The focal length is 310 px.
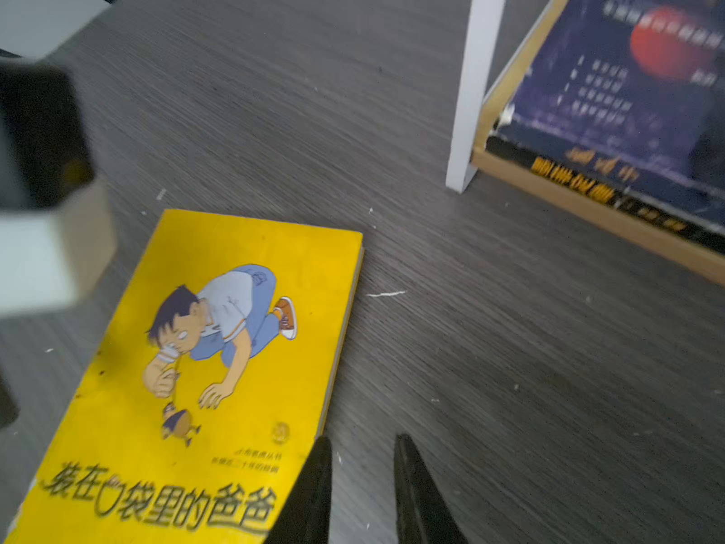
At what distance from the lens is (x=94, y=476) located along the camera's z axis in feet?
0.532

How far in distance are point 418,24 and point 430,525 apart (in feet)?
1.071

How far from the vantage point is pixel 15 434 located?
0.186 m

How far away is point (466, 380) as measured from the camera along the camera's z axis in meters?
0.162

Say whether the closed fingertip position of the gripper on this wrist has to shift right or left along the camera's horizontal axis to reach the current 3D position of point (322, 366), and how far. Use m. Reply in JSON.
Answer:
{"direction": "left", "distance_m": 0.021}

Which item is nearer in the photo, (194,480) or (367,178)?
(194,480)

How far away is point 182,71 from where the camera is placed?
284 millimetres

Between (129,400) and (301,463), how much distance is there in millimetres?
108

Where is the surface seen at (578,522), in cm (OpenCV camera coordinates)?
(9.8, 10.6, 13.6)

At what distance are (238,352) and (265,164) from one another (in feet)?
0.433

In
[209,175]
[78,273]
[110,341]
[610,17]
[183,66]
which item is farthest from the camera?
[183,66]

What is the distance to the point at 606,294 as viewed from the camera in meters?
0.169

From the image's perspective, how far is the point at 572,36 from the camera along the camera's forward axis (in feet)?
0.477

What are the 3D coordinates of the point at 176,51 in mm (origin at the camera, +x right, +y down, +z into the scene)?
(-177, -197, 295)

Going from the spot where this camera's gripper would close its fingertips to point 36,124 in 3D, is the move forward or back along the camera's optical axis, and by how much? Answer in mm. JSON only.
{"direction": "back", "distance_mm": 36}

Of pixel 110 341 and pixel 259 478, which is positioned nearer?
pixel 259 478

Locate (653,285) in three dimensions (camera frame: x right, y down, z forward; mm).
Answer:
(161, 7, 168)

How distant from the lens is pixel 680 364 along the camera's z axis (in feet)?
0.502

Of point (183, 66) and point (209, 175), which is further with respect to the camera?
point (183, 66)

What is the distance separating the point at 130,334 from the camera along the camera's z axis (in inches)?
7.40

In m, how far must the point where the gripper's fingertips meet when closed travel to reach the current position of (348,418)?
0.076

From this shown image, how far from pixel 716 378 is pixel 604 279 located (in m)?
0.063

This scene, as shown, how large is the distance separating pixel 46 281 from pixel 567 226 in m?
0.229

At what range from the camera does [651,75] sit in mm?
134

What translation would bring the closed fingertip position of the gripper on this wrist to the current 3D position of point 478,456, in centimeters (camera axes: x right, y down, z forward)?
(5.7, 3.4, 5.5)

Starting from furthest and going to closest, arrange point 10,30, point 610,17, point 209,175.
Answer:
point 10,30 > point 209,175 > point 610,17
